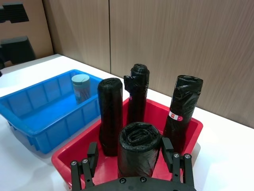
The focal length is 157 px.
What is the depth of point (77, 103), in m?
0.46
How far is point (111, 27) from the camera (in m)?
0.55
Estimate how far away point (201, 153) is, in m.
0.34
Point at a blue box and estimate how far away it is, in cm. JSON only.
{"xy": [31, 108], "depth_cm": 42.6}
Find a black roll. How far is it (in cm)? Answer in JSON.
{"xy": [139, 147], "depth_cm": 15.1}
